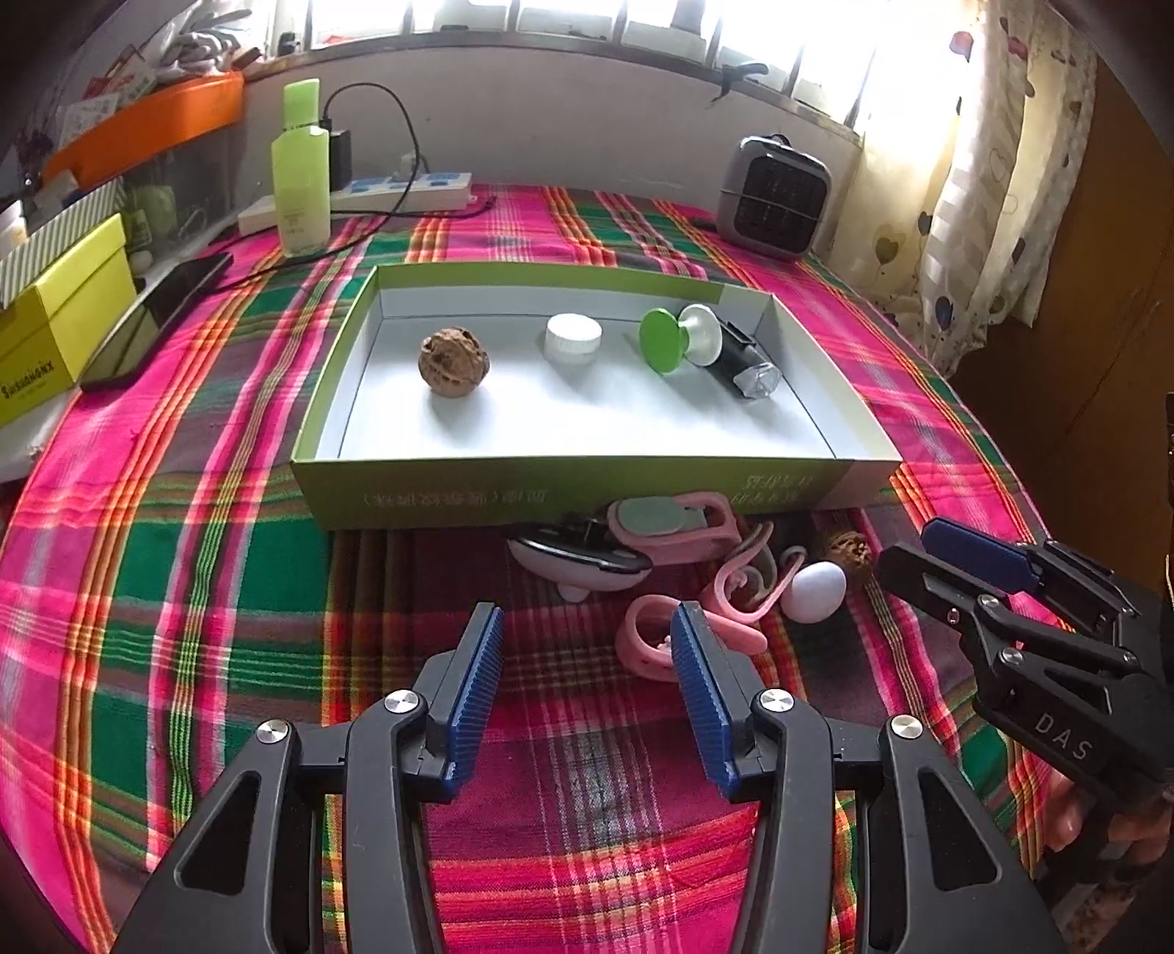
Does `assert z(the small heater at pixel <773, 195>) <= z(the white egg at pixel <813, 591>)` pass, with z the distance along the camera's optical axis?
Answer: no
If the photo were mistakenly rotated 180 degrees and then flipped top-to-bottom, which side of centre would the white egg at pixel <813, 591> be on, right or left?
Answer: left
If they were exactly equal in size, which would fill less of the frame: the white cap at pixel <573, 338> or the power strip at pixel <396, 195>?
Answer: the power strip
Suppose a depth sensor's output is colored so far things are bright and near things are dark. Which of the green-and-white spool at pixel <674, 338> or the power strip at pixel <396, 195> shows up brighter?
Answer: the power strip
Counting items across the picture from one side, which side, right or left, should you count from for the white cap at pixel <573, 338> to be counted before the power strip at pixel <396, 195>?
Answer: right
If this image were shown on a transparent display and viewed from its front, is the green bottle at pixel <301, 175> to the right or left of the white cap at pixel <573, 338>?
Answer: left
